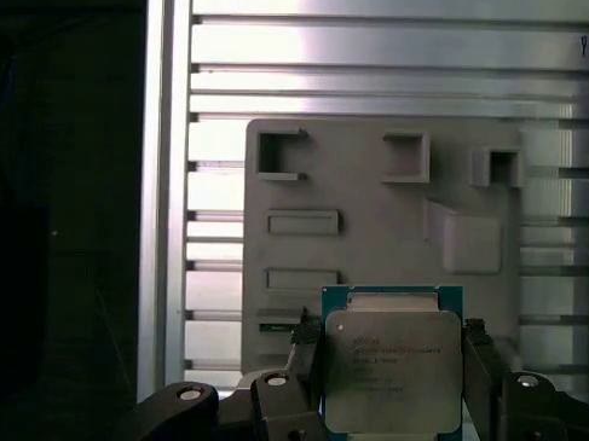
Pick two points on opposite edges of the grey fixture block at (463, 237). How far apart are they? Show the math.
Real size ≈ 2.9 cm
Endpoints: (463, 214), (463, 273)
Size in pixels = 273 − 214 = 59 px
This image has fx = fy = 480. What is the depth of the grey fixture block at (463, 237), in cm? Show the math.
Distance from the camera = focal length × real size / size in pixels = 480 × 2.9 / 59 = 23.6 cm
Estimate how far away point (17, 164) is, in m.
1.234
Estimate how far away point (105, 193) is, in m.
1.233
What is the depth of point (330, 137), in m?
0.382
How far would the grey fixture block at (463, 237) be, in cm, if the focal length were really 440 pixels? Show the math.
Distance from the camera = focal length × real size / size in pixels = 440 × 2.9 / 59 = 21.6 cm
